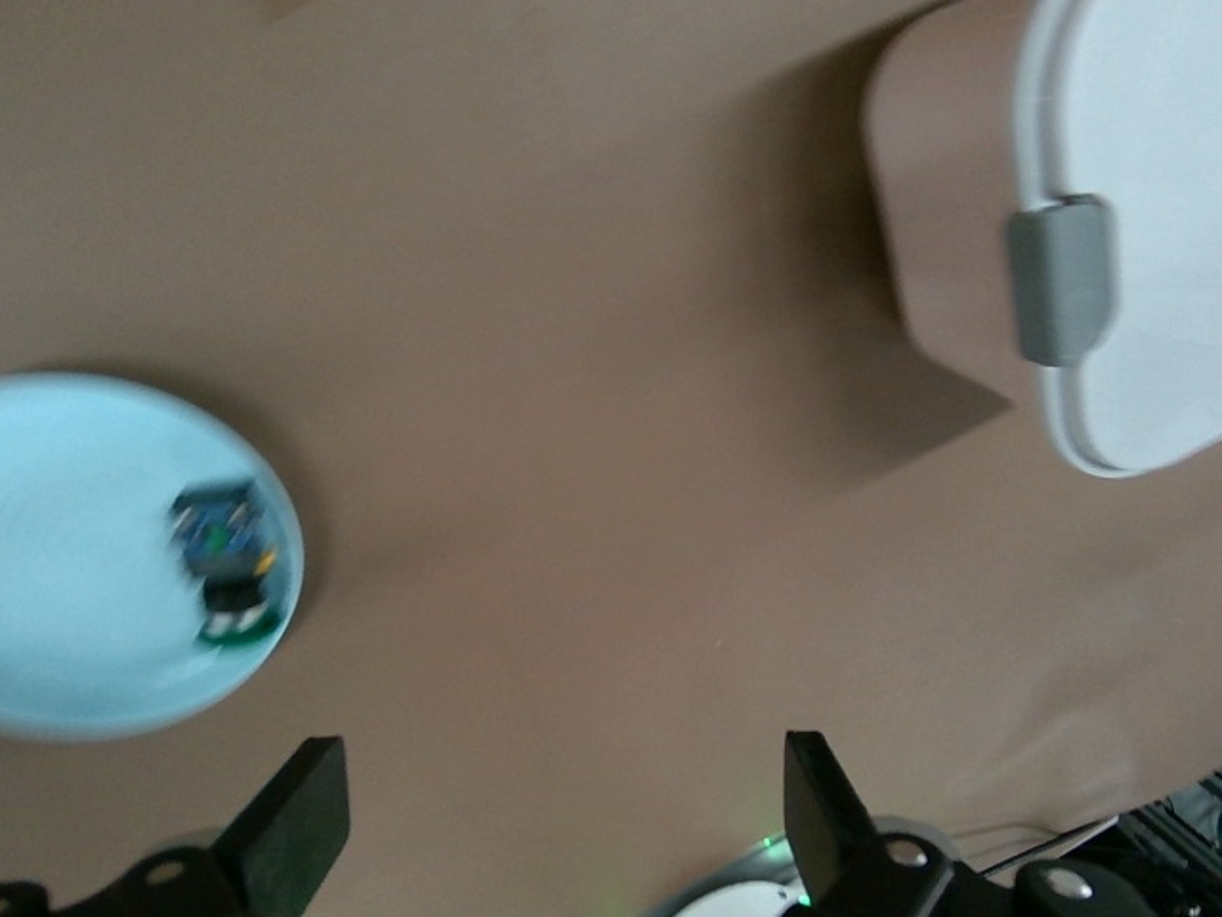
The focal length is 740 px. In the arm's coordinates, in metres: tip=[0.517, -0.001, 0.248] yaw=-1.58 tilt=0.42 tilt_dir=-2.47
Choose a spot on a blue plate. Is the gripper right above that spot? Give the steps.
Blue plate: at (104, 660)
Going straight down, the gripper lands at: (461, 402)
Gap right in the picture ≈ -0.196 m
Gap up in the picture ≈ -0.114 m
Picture right, in the arm's axes = (cos(yaw), sin(yaw)) = (cos(-1.58), sin(-1.58)) = (-0.009, -1.000)
Picture up, in the arm's axes = (-sin(yaw), cos(yaw)) = (1.000, -0.009)
Move = gap right × picture right + gap up × picture up = -0.196 × (-0.009, -1.000) + (-0.114) × (1.000, -0.009) = (-0.112, 0.197) m
Target = tip + move = (0.517, -0.001) + (-0.112, 0.197) = (0.405, 0.196) m
Distance to move = √((-0.112)² + 0.197²) = 0.227 m
Lined up (within 0.02 m)? 0.227 ≥ 0.02, so no
